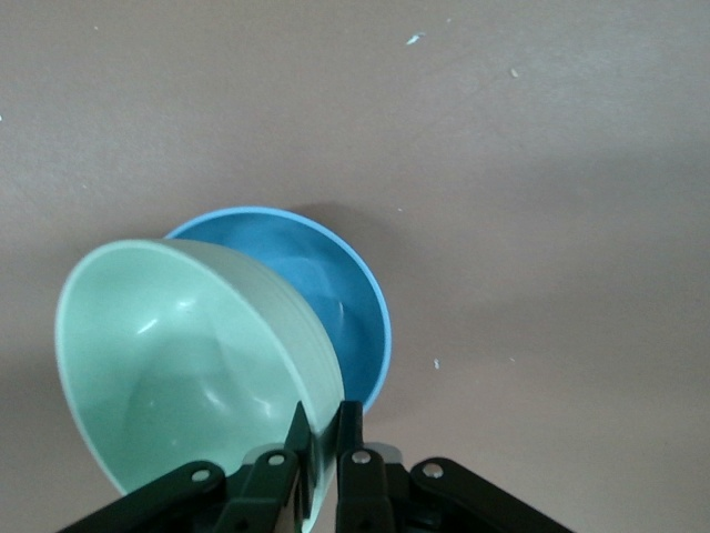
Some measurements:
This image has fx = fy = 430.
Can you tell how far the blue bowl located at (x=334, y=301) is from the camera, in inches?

9.8in

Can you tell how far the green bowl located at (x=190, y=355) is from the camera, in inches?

7.5in

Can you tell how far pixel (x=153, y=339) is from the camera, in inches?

7.3in

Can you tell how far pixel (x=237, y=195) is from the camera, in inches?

9.7in

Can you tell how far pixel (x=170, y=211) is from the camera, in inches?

9.8in

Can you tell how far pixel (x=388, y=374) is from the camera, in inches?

10.4in

